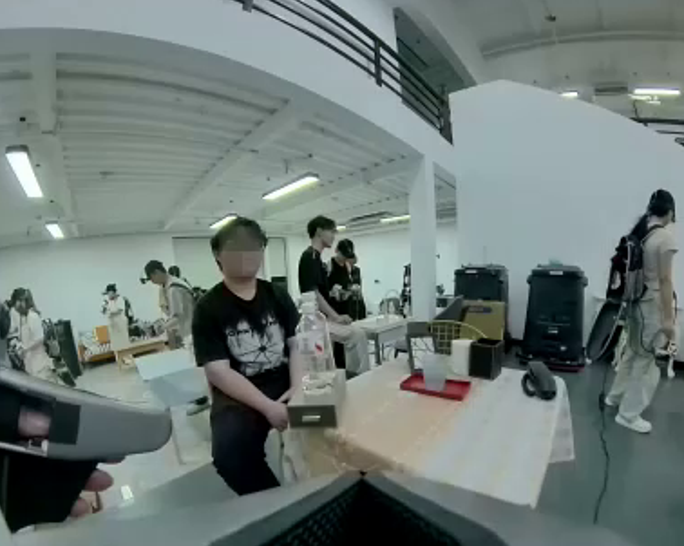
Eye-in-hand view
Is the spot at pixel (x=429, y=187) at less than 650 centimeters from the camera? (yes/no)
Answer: yes
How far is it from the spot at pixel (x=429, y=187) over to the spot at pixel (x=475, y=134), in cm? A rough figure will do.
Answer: 116 centimeters
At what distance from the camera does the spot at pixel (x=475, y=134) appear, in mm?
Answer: 3318 millimeters
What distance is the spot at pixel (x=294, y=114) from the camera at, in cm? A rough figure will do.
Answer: 225 centimeters
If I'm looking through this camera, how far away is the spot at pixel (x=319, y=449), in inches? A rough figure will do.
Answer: 22 inches
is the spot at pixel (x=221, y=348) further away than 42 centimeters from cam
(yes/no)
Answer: yes
